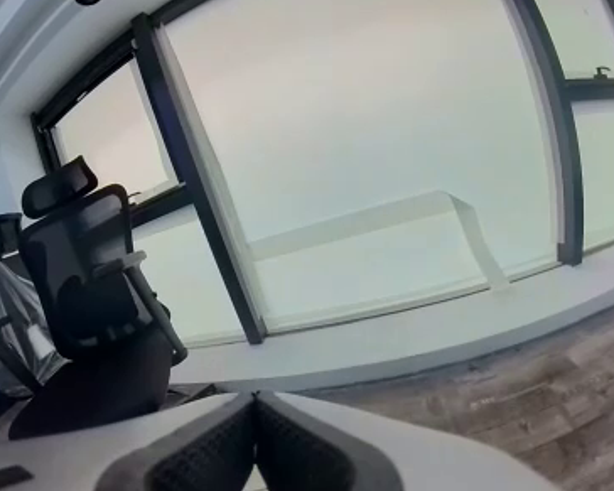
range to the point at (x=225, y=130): 104 cm
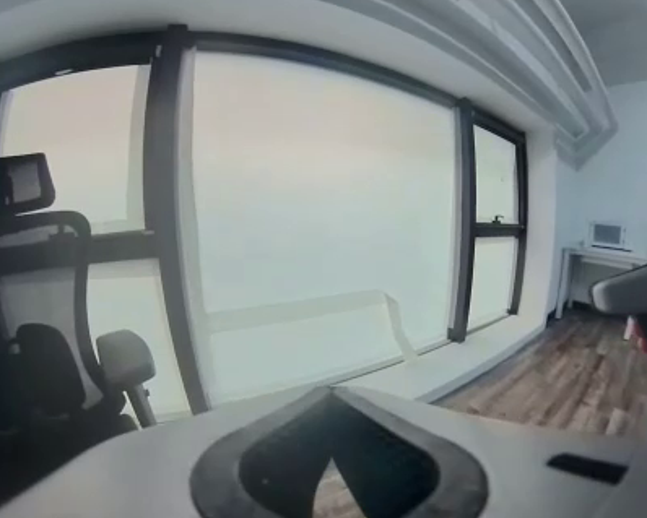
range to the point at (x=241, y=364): 107 cm
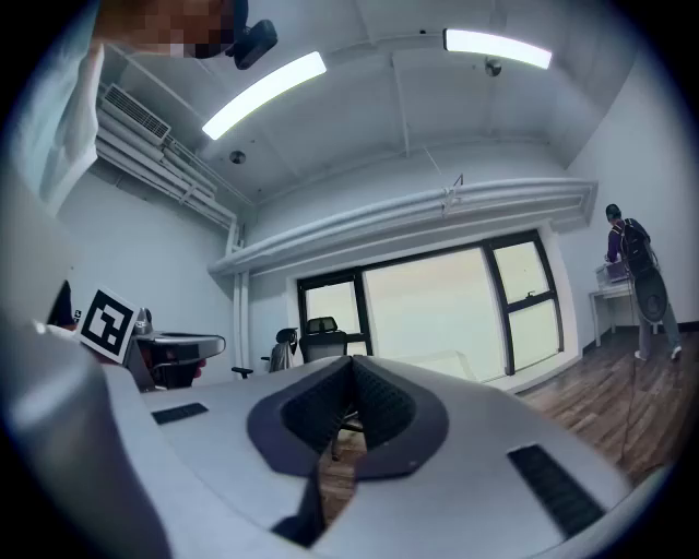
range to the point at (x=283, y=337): 160 cm
